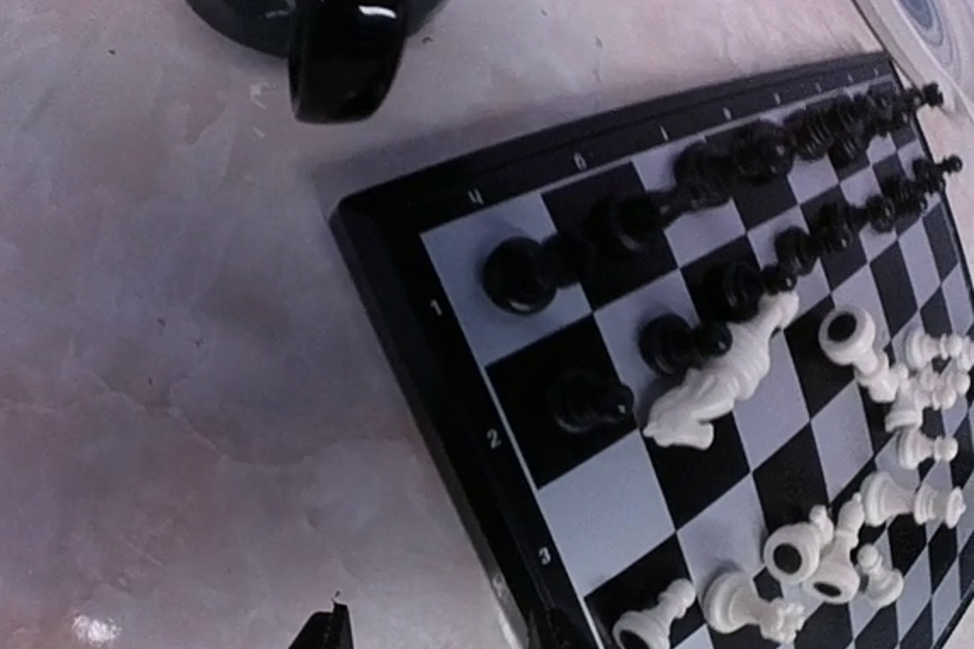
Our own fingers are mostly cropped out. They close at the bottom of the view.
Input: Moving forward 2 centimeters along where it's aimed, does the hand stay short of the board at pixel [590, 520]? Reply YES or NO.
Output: YES
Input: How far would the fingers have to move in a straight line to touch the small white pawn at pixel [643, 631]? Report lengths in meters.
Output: Around 0.067 meters
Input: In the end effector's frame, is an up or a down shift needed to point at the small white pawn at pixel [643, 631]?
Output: Down
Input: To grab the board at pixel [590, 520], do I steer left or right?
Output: Right
